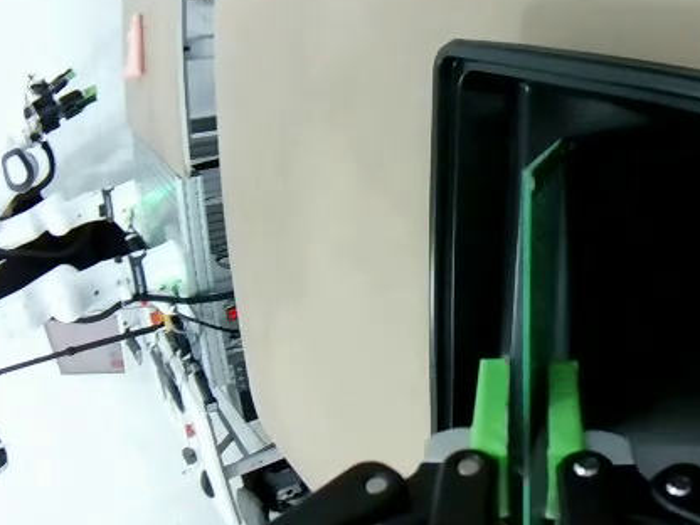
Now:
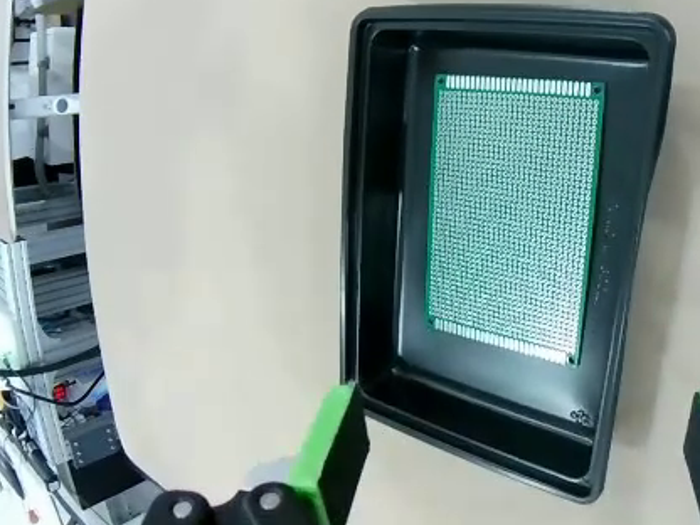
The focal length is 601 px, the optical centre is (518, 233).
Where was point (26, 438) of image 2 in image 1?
[190, 359]
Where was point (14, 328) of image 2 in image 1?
[185, 258]
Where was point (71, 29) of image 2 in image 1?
out of view
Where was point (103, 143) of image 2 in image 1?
[236, 124]
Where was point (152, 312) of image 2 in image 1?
[280, 303]
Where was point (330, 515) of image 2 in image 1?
on the gripper
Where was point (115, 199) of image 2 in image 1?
[248, 183]
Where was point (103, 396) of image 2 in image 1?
hidden
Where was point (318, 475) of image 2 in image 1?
on the gripper
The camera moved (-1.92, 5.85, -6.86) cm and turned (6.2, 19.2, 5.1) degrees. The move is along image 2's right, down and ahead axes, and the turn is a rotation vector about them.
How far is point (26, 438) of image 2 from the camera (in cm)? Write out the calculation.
In image 1: (190, 359)
Lens distortion: too large to triangulate
Depth ≈ 117.7 cm
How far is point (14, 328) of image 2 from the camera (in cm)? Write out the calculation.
In image 1: (185, 258)
Lens distortion: too large to triangulate
Depth ≈ 106.1 cm
